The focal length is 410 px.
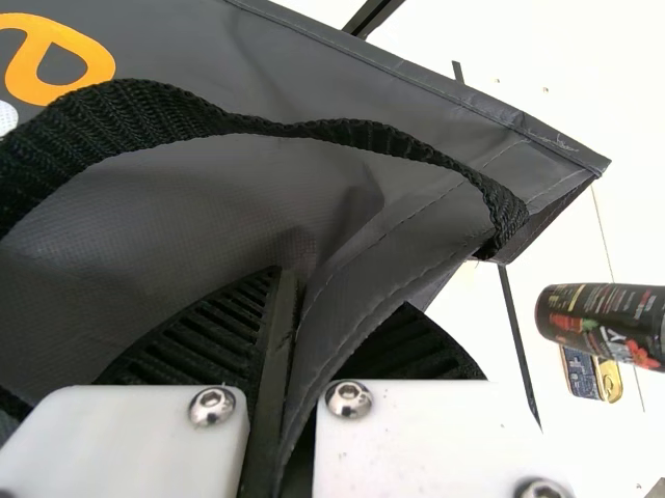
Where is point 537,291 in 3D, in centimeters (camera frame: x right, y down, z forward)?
(29.3, 6.9, 57.5)

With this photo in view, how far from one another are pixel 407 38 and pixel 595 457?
642 millimetres

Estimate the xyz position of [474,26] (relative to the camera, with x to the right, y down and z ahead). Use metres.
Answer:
(0.172, -0.262, 0.486)

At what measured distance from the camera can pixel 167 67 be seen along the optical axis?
0.200 m

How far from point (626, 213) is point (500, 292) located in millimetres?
327

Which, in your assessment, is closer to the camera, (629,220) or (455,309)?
(455,309)

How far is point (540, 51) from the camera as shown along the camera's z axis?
58.5 cm

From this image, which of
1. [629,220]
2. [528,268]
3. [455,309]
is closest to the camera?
[455,309]

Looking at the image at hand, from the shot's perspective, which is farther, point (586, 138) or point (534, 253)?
point (586, 138)

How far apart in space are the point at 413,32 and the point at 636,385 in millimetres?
682

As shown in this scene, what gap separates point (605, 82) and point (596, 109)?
0.044 metres

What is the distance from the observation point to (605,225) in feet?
2.306

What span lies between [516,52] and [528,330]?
39.3cm

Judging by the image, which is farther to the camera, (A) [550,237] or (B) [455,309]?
(A) [550,237]

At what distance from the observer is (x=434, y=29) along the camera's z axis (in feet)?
1.565

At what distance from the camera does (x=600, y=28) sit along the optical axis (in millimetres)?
552

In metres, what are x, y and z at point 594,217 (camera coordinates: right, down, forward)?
(0.457, -0.044, 0.699)

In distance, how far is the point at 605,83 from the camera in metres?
0.677

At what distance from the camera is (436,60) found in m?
0.540

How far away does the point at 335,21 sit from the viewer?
42.3cm

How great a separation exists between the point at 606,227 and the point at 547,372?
311 mm

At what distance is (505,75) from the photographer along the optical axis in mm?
621

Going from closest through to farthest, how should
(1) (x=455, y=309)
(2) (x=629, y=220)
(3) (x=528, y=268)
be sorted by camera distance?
(1) (x=455, y=309)
(3) (x=528, y=268)
(2) (x=629, y=220)
